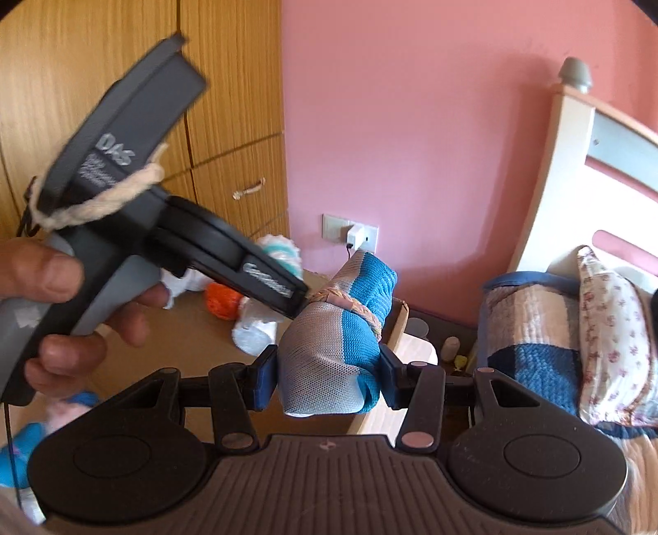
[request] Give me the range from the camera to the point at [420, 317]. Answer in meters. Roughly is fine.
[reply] About 0.90 meters.
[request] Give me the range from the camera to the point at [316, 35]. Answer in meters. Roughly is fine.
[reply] About 0.56 meters.
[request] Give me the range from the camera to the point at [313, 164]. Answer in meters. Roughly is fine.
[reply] About 0.79 meters.
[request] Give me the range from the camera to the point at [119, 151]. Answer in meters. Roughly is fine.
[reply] About 0.09 meters.
